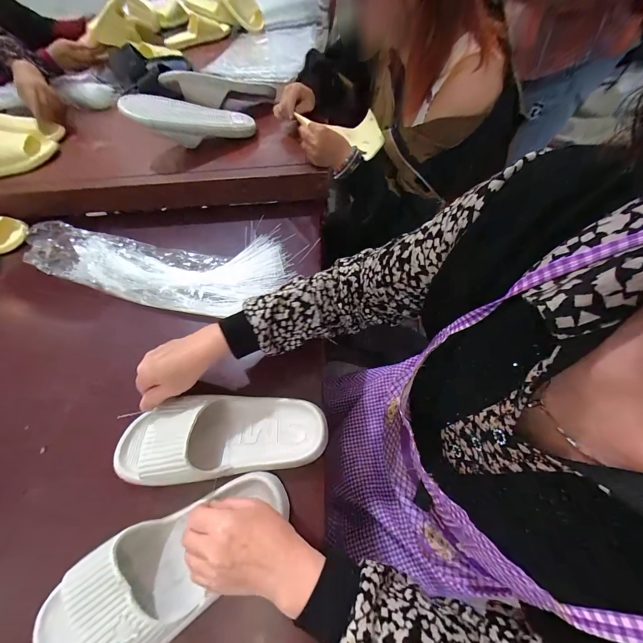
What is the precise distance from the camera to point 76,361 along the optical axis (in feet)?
1.631

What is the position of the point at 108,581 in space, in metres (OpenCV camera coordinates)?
(-0.207, 0.253, 0.275)

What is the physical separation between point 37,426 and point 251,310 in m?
0.409

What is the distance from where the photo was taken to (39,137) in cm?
69.8

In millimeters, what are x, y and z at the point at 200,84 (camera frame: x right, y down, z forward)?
(-292, -569, 679)

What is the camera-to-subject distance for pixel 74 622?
27.8 centimetres

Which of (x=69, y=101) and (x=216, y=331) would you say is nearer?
(x=216, y=331)

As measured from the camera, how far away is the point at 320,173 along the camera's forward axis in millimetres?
604

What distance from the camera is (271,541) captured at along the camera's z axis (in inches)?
10.98

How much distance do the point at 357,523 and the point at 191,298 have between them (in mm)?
510

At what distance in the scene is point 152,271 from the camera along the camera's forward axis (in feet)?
1.787

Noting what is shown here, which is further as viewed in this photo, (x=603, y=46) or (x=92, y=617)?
(x=603, y=46)

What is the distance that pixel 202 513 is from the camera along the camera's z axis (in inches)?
11.61

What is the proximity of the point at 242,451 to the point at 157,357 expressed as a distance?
162 millimetres

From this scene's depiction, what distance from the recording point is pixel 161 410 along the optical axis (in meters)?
0.387

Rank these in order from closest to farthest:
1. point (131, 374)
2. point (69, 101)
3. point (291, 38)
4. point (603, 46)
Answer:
point (131, 374)
point (603, 46)
point (69, 101)
point (291, 38)

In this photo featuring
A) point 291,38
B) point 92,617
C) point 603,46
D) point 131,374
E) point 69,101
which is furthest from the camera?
point 291,38

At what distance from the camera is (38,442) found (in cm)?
43.7

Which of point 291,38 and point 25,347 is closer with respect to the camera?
point 25,347

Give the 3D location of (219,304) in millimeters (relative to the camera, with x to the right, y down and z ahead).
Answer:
(-184, -31, 511)

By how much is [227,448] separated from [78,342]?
0.366m

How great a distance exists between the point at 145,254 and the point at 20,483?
1.346 feet

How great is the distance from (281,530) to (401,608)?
0.423ft
